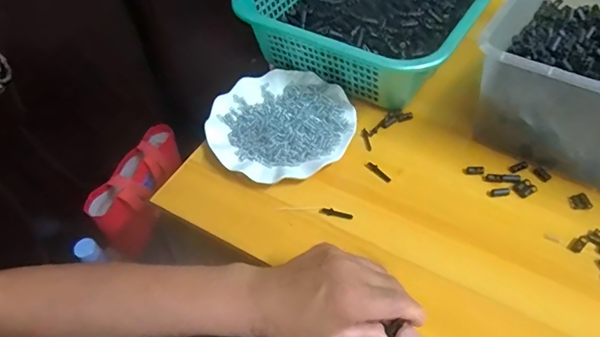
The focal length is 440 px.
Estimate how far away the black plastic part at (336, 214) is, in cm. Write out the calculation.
Edges: (319, 210), (353, 217)
Physical size ≈ 3.9 cm
Size in the image = √((353 − 319)² + (217 − 210)²) = 35 px
Depth = focal length × physical size ÷ size in the image = 440 × 3.9 ÷ 35 = 49.0 cm
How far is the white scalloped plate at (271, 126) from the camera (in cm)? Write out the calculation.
Edges: (204, 126), (356, 126)
Physical size ≈ 19.4 cm
Size in the image = 356 − 204 = 152 px
Depth = focal length × physical size ÷ size in the image = 440 × 19.4 ÷ 152 = 56.2 cm
